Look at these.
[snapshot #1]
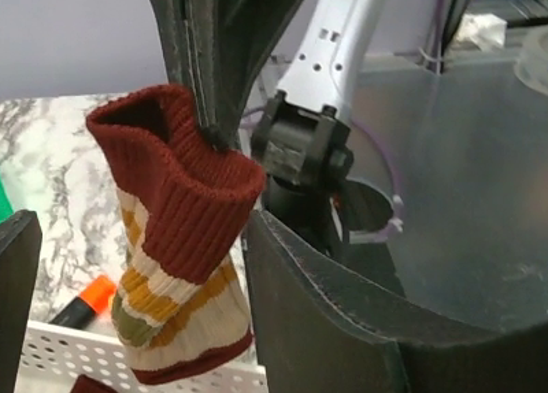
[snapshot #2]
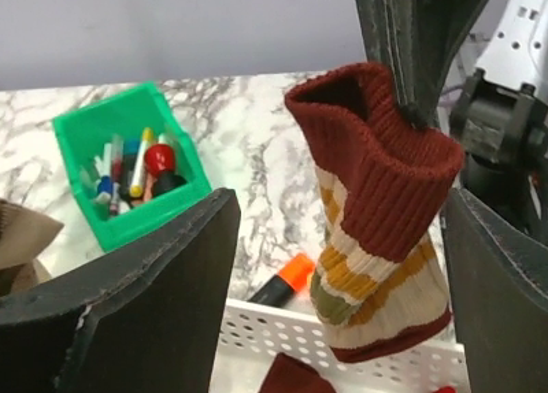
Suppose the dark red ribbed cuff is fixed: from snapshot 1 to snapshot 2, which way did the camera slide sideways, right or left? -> left
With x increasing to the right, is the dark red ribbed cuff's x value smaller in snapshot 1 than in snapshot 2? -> yes
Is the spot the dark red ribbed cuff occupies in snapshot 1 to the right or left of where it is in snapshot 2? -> left
